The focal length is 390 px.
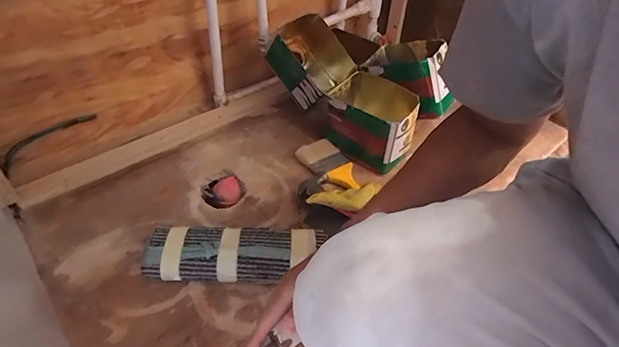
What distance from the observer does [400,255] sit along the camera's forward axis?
233 mm

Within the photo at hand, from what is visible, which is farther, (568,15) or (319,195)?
(319,195)

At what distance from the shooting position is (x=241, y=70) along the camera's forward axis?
3.041ft

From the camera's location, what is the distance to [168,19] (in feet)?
2.465

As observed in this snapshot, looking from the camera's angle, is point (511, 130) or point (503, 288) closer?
point (503, 288)

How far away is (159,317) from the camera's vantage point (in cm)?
53.9

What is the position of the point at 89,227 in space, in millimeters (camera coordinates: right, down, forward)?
(-364, 90, 650)

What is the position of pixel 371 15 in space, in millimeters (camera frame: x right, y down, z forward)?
(164, -418, 1038)

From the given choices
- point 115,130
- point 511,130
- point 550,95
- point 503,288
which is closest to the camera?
point 503,288

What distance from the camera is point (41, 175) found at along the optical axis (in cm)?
73.4

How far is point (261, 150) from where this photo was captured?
0.811 meters

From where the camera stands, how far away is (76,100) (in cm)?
72.3

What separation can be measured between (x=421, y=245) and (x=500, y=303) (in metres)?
0.055

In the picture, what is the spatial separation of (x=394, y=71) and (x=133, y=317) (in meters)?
0.632

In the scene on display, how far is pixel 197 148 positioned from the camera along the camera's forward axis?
0.806 meters

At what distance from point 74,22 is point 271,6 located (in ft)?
1.318

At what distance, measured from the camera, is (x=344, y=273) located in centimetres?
23.4

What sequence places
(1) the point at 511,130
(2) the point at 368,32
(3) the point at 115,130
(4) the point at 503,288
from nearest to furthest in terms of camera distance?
(4) the point at 503,288, (1) the point at 511,130, (3) the point at 115,130, (2) the point at 368,32

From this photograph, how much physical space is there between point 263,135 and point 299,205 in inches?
9.19

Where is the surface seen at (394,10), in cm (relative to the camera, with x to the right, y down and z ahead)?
(22.7, -43.3, 104.5)

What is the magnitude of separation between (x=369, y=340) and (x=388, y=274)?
0.037 meters

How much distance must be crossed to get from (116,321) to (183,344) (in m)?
0.103

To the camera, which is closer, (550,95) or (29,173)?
(550,95)
